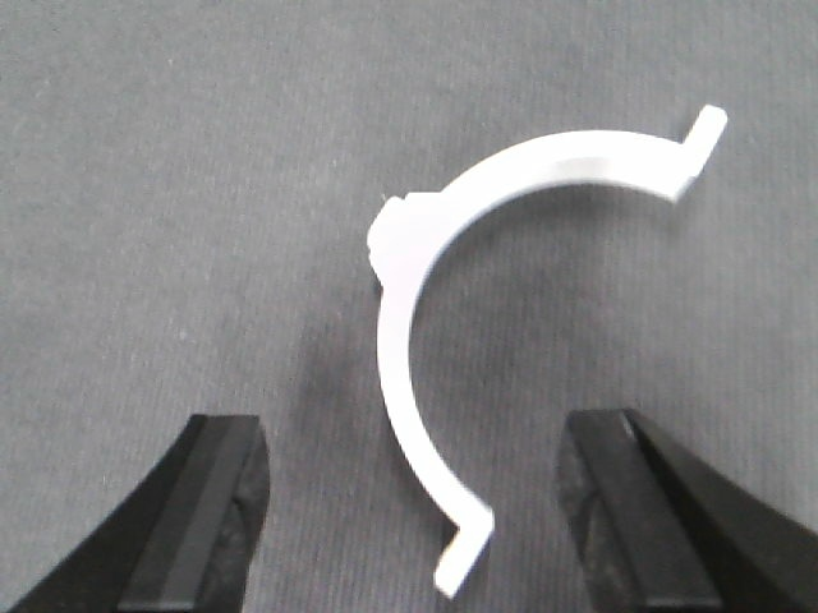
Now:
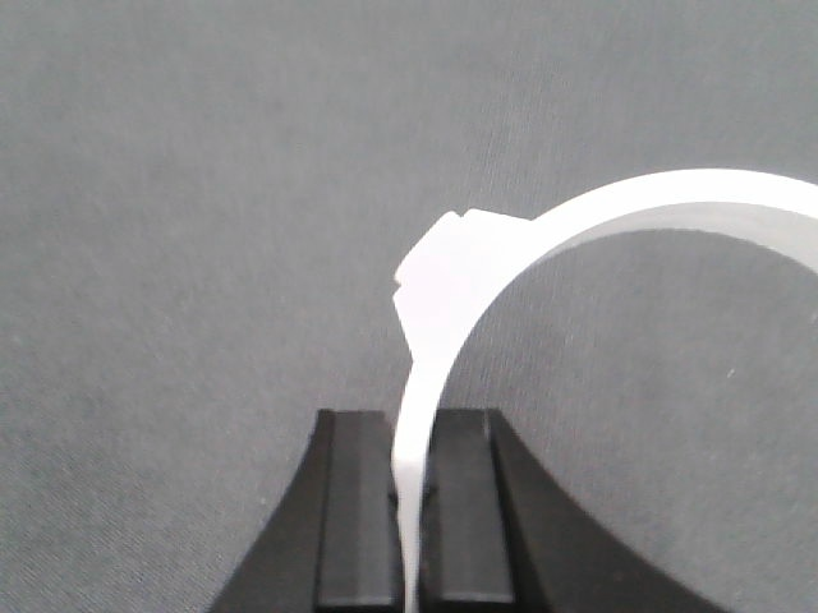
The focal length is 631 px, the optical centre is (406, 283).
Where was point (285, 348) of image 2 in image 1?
[183, 144]
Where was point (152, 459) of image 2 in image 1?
[33, 314]
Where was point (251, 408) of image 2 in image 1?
[149, 231]
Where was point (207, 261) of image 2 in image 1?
[61, 42]
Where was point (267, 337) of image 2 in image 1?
[157, 134]
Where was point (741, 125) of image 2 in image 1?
out of view
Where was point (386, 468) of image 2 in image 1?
moved
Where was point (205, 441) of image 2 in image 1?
[96, 282]
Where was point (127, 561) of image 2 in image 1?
[24, 443]
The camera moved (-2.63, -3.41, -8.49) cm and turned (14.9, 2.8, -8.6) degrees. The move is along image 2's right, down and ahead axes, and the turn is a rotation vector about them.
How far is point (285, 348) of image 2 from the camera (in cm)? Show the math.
Same point in image 1: (183, 144)
Lens distortion: small
Corrected for the turn = (183, 144) rotated by (-14.9, -2.8, 8.6) degrees = (166, 275)
Shift in x = 166 − 285 = -119 px
Pixels from centre = 166 − 406 = -240 px
Depth = (focal length × move right − pixels from centre × move ahead) ÷ shift = (631 × (-2.63) − (-240) × (-8.49)) ÷ (-119) = (-1659.53 − 2037.6) ÷ (-119) = -3697.13 ÷ (-119) = 31.1 cm
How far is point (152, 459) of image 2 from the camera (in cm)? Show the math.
Same point in image 1: (33, 314)
Lens distortion: small
Corrected for the turn = (33, 314) rotated by (-14.9, -2.8, 8.6) degrees = (-38, 423)
Shift in x = -38 − 152 = -190 px
Pixels from centre = -38 − 406 = -444 px
Depth = (focal length × move right − pixels from centre × move ahead) ÷ shift = (631 × (-2.63) − (-444) × (-8.49)) ÷ (-190) = (-1659.53 − 3769.56) ÷ (-190) = -5429.09 ÷ (-190) = 28.6 cm
